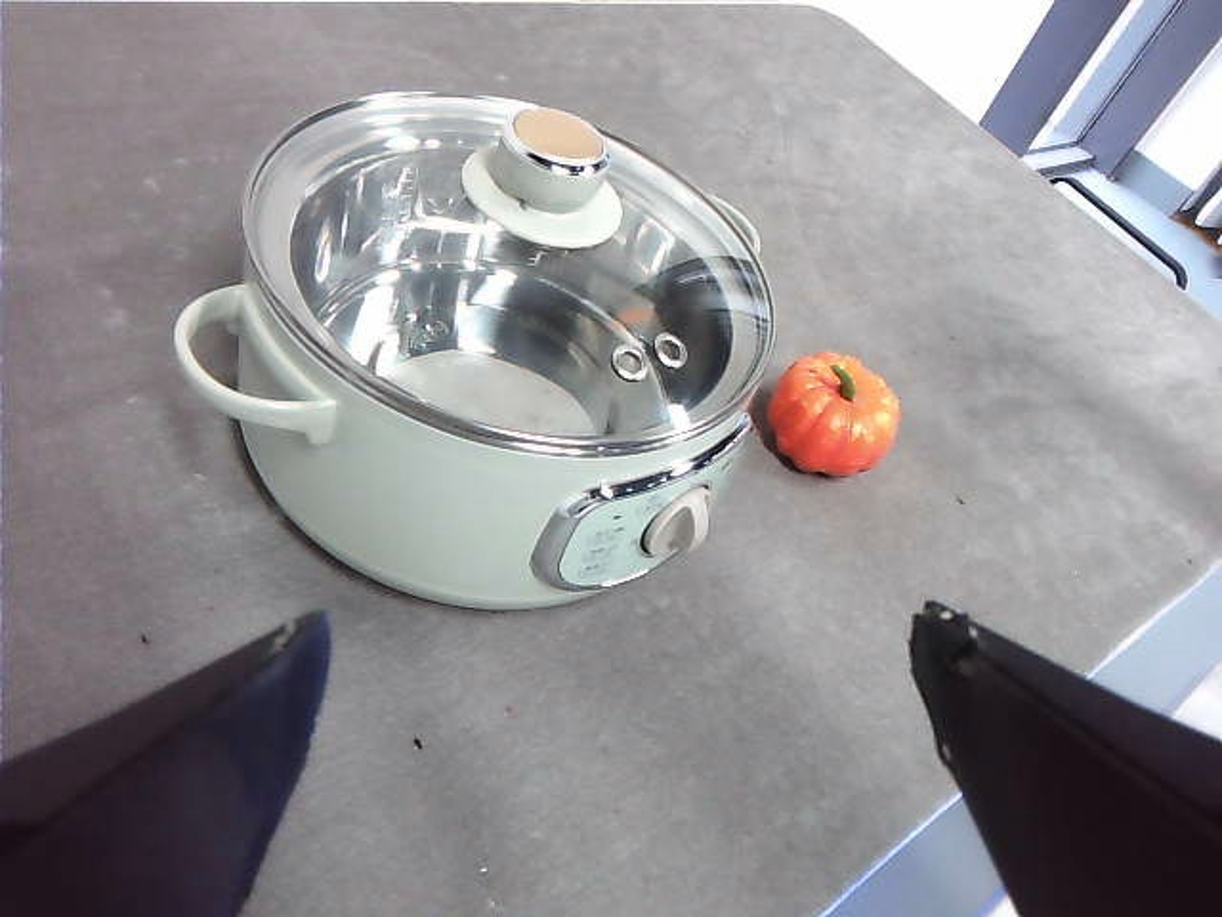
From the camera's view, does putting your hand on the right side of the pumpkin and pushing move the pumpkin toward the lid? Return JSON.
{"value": "yes"}
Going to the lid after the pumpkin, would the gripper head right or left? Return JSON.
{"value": "left"}
